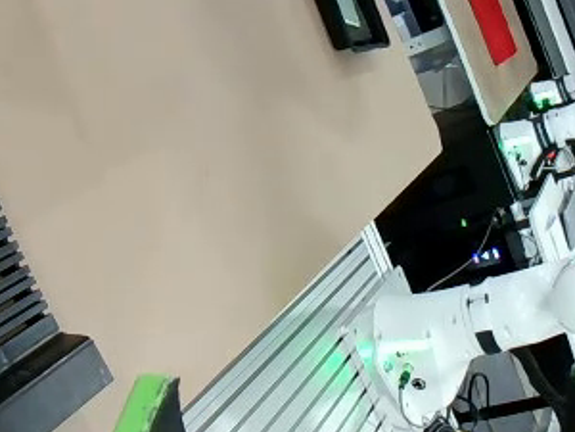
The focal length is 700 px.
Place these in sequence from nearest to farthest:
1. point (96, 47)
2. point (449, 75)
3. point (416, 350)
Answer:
point (96, 47) < point (416, 350) < point (449, 75)

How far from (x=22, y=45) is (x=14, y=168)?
0.093 metres

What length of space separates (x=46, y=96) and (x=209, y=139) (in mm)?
179

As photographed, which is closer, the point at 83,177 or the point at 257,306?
the point at 83,177

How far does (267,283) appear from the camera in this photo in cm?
62.3

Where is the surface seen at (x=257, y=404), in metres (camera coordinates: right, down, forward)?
(-0.038, 0.220, 0.798)

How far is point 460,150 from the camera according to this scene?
6.744ft

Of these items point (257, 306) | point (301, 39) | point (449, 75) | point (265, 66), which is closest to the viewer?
point (257, 306)

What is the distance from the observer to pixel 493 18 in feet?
7.745

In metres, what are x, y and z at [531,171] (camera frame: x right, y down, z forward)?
(0.749, -0.134, 2.041)

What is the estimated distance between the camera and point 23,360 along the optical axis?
1.195 feet

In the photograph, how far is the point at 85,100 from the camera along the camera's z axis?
0.496 m

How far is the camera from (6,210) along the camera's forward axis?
41.4 centimetres

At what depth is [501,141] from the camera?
197.4cm

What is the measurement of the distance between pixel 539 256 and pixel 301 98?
1464mm

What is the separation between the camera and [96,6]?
530 mm

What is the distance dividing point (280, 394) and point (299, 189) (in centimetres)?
27.5

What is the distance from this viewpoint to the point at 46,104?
0.463 m

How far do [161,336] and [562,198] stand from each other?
214.0cm

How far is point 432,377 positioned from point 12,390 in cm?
78.6

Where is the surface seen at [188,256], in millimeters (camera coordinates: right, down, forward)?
(-79, 32, 546)

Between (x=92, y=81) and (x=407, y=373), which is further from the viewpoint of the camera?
(x=407, y=373)

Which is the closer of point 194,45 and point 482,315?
point 194,45
